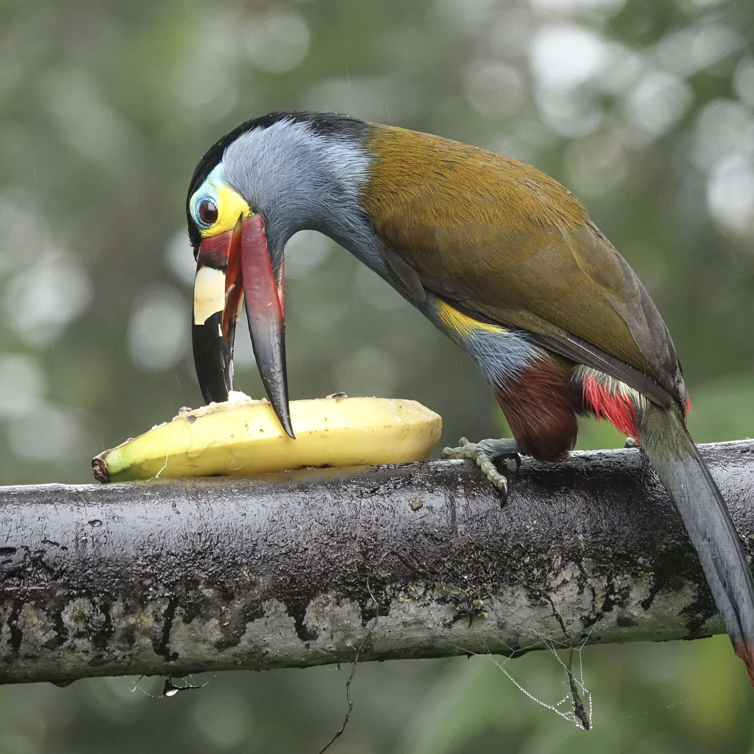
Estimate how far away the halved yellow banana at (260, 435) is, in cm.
526.5
